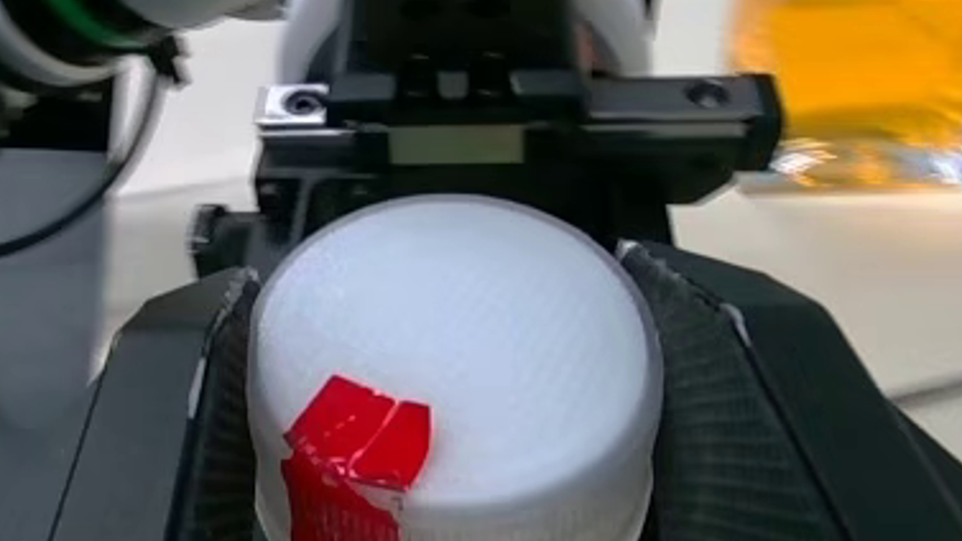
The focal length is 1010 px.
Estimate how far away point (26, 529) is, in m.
0.06
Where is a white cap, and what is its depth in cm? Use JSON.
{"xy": [475, 312], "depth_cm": 8.9}
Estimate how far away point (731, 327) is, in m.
0.07
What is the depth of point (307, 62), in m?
0.17
